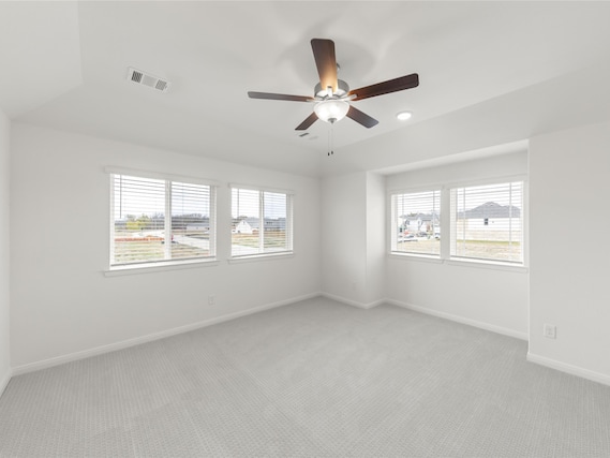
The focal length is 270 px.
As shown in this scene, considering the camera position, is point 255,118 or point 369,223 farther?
point 369,223

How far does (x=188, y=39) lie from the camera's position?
71.1 inches

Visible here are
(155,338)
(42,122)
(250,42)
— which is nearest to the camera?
(250,42)

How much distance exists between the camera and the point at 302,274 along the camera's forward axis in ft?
16.6

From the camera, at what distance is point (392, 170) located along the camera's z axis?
432 centimetres

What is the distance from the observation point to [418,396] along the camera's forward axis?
7.18 feet

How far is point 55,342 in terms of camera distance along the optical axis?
9.39 feet

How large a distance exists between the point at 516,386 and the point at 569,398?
0.36 metres

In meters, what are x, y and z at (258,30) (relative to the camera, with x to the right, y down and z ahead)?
(-0.28, -1.26, 1.70)

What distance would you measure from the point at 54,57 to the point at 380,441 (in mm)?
3483

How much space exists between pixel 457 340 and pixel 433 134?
2547mm

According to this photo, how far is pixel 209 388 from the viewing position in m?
2.39

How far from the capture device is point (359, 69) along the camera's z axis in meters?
2.05

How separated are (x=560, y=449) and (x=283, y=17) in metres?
3.19

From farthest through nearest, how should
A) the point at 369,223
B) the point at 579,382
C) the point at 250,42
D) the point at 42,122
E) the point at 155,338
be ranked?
the point at 369,223 > the point at 155,338 > the point at 42,122 > the point at 579,382 > the point at 250,42

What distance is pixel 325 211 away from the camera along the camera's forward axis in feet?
17.2

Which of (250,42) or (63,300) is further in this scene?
(63,300)

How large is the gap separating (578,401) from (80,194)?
5.02m

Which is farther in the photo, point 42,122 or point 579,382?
point 42,122

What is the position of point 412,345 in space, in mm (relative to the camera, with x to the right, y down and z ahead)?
(1285, 1389, 3089)

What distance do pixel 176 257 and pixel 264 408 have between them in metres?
2.36

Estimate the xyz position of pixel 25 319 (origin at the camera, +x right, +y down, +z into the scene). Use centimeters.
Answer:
(-270, 87, 274)

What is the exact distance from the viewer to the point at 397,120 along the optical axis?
2.98 meters
